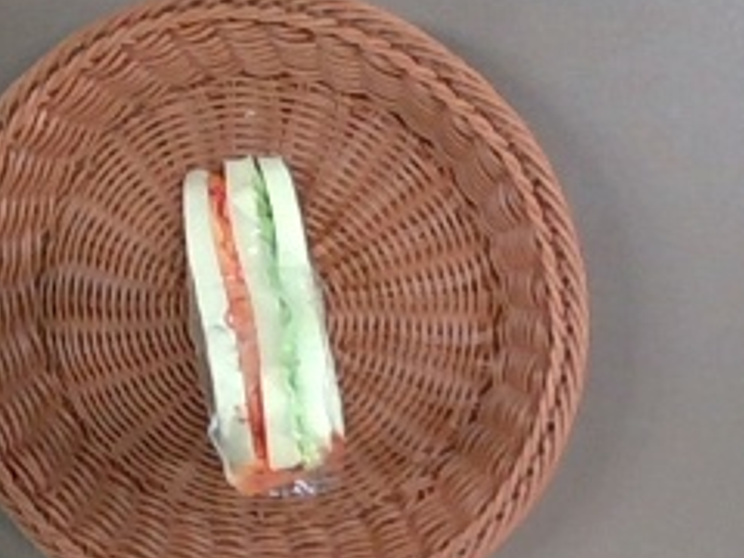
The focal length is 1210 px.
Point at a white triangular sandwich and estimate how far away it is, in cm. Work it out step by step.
Location: (258, 299)
Opposite edges: (199, 332), (322, 317)
Size in the image = √((322 - 199)² + (332 - 317)²) = 124 px
True size ≈ 5.1 cm
Distance from the camera = focal length × true size / size in the image = 1210 × 5.1 / 124 = 49.8 cm
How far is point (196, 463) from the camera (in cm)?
59.2
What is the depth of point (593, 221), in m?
0.557
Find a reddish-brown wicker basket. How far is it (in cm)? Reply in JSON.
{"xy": [444, 243], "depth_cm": 55.2}
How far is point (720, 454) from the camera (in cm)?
58.0
